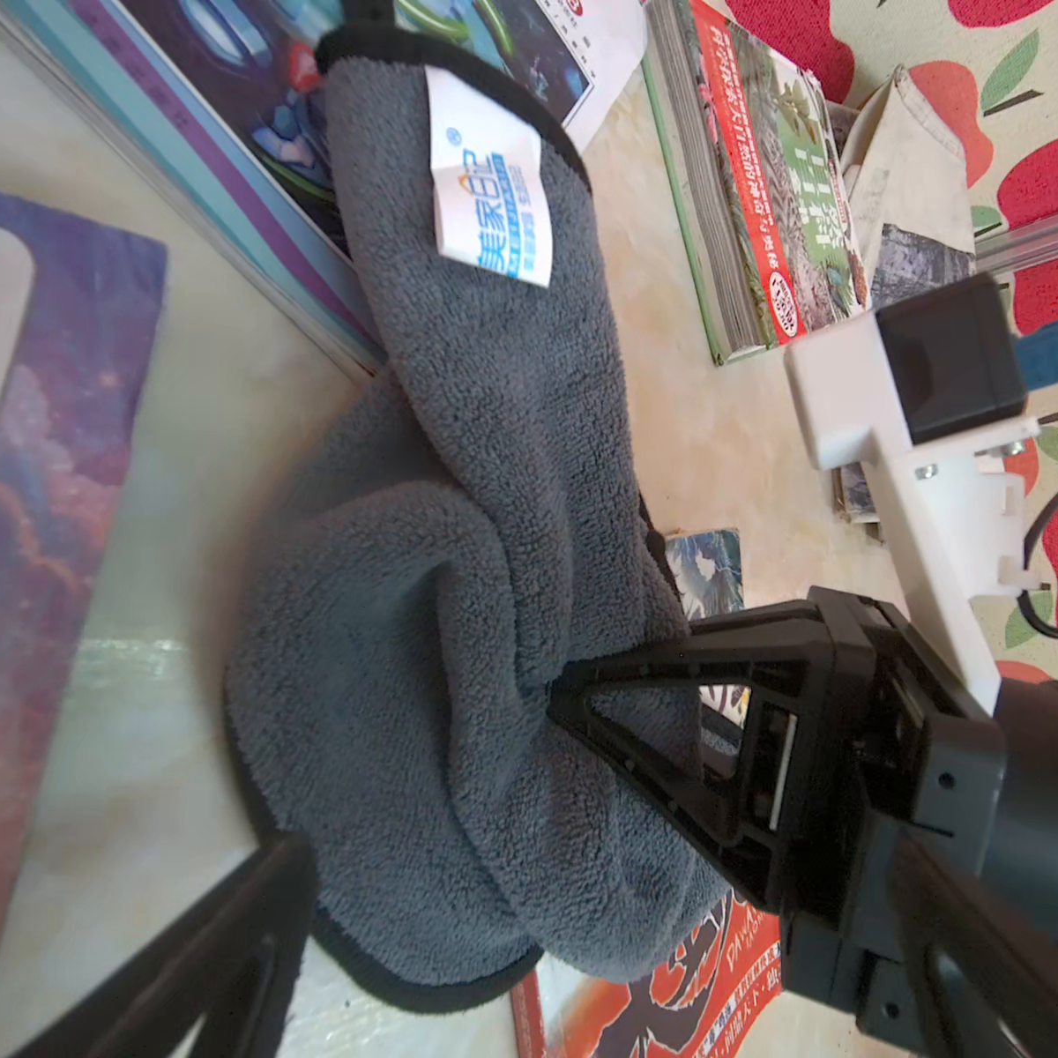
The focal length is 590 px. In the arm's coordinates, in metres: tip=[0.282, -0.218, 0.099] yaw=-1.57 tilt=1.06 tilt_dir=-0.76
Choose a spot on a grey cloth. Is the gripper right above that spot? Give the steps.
Grey cloth: at (460, 549)
Spot straight below the gripper: (369, 794)
Error right in the image ~ -0.001 m
Error up in the image ~ 0.051 m
Image right, in the arm's axes = (cos(yaw), sin(yaw)) = (cos(-1.57), sin(-1.57)) = (0.001, -1.000)
Image up, in the arm's axes = (-sin(yaw), cos(yaw)) = (1.000, 0.001)
Move = error right * image right + error up * image up = -0.001 * (0.001, -1.000) + 0.051 * (1.000, 0.001) = (0.051, 0.001) m
Target = tip + move = (0.282, -0.218) + (0.051, 0.001) = (0.333, -0.217) m
Length of the move = sqrt(0.051**2 + 0.001**2) = 0.051 m
Lined up (within 0.02 m)? 0.051 >= 0.02, so no
